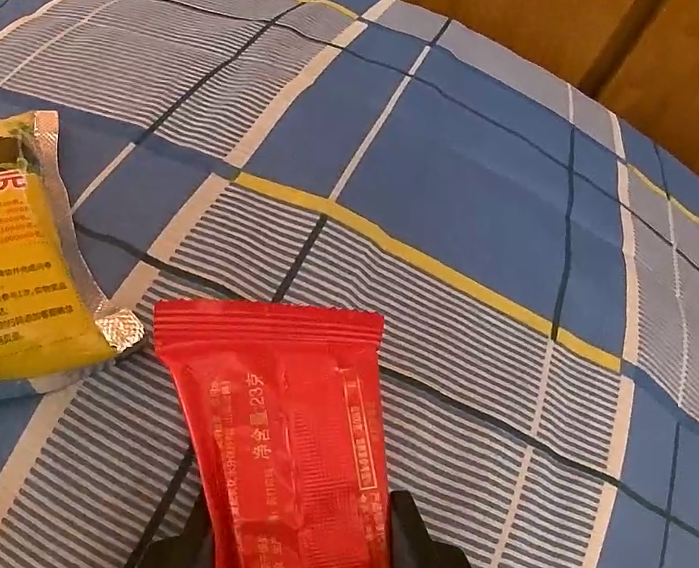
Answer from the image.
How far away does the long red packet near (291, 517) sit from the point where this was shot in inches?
3.8
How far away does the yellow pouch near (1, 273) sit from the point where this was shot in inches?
3.9
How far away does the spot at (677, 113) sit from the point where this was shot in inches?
11.6
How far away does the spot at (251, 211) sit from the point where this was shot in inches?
6.3
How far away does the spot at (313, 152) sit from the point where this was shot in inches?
7.2
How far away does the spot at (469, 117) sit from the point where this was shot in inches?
8.9
